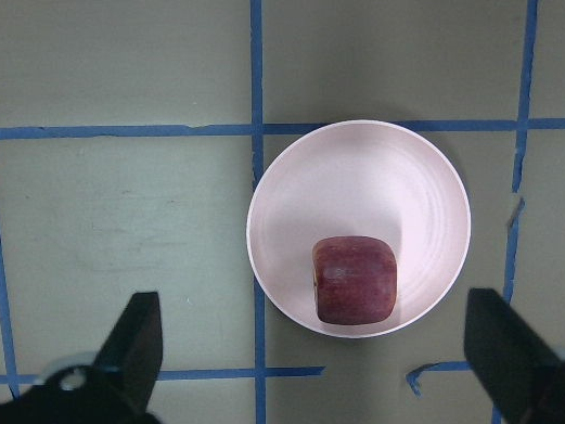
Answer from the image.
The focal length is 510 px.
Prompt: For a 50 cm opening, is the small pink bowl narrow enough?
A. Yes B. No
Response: A.

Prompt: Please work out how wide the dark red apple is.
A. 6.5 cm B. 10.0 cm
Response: A.

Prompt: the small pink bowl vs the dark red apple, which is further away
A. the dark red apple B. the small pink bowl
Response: B.

